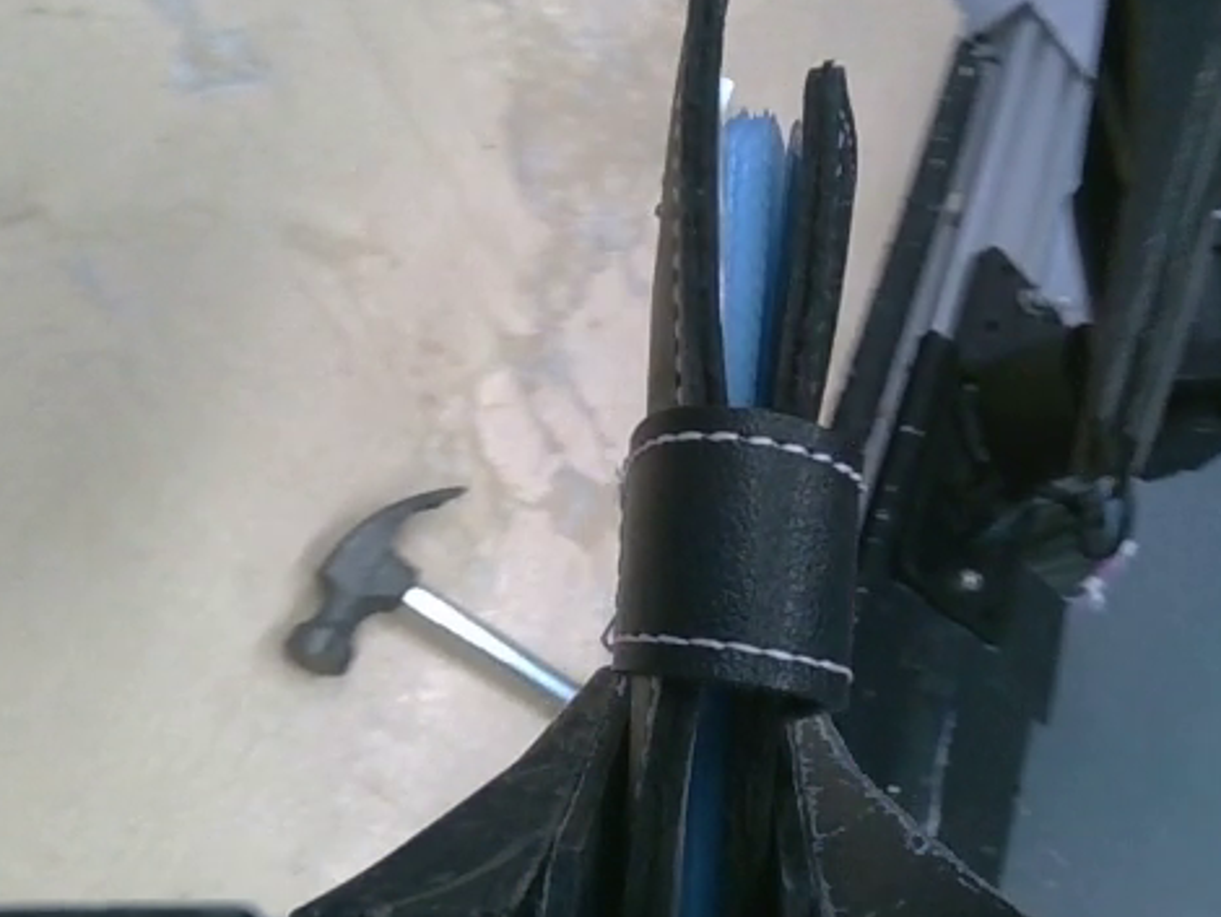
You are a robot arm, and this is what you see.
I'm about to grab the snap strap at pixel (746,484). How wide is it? about 2 centimetres
